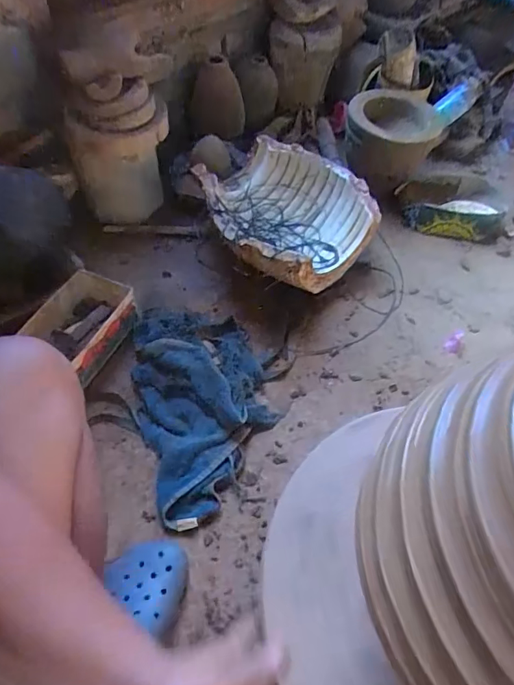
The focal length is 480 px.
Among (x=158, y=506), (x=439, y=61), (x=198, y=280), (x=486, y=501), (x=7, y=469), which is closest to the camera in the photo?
(x=486, y=501)

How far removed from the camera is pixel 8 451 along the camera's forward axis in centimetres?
41.4

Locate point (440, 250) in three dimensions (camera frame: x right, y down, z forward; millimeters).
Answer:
(421, -213, 1100)

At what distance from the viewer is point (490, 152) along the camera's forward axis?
4.231 ft

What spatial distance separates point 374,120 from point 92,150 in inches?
24.44

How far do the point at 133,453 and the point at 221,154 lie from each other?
693 millimetres

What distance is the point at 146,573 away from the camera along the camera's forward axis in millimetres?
654

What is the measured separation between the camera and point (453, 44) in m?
1.257

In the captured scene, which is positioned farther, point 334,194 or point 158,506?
point 334,194

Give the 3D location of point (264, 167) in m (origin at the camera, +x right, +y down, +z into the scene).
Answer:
(0.017, -0.389, 1.061)

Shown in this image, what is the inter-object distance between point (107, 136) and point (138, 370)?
1.609ft

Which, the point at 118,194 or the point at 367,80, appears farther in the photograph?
the point at 367,80

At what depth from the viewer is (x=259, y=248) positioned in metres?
0.870

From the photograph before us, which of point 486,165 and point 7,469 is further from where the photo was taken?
point 486,165

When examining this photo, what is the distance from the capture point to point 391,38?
1164mm

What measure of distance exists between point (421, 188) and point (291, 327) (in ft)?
1.711

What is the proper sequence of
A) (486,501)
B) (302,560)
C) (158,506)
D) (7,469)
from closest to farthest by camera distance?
(486,501)
(7,469)
(302,560)
(158,506)

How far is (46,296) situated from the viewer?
90.9cm

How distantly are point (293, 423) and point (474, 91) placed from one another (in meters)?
1.022

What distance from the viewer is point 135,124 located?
3.095ft

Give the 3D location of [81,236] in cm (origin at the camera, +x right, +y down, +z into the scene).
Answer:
(-37.9, -22.9, 103.3)

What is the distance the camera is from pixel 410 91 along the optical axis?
1197 millimetres

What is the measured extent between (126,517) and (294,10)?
1188 millimetres
